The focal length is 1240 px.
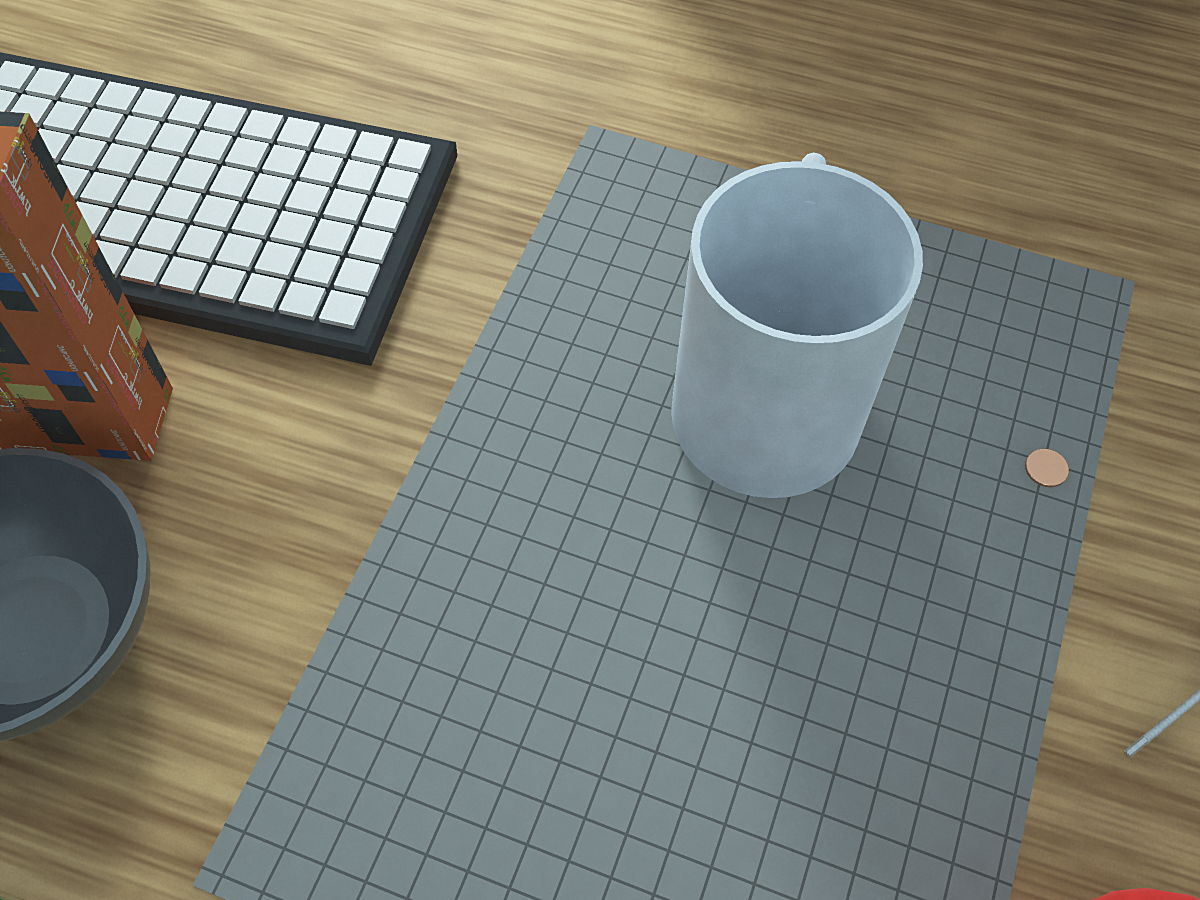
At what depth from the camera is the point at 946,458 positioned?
539 mm

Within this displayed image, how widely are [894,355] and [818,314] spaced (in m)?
0.050

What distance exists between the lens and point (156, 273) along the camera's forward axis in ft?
1.848

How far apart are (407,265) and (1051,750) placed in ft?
1.134

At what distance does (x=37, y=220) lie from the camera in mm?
419

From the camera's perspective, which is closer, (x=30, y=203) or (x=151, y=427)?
(x=30, y=203)

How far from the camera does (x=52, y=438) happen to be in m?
0.523

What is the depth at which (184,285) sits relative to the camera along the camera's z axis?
56.0cm

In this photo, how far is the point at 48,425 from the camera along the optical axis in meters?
0.513

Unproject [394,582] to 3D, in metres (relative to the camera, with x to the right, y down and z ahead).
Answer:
(-0.084, 0.054, 0.506)

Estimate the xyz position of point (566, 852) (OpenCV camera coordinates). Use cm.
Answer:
(-1.2, 14.7, 45.4)

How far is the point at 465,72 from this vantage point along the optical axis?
65.3 centimetres

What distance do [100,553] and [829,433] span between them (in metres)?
0.295

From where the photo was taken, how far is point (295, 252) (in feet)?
1.871

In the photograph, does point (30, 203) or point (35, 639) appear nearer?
point (30, 203)

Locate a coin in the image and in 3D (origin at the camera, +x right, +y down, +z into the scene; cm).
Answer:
(1046, 468), at (19.2, 0.8, 53.5)

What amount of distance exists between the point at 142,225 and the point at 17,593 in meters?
0.182

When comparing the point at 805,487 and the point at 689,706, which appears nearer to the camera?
the point at 689,706
